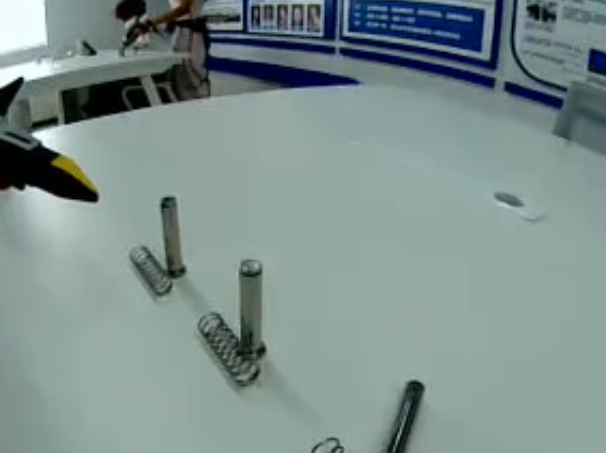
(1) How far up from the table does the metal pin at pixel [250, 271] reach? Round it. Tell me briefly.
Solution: Its top is 6 cm up.
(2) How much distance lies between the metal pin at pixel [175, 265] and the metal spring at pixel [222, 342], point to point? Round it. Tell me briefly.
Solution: About 9 cm.
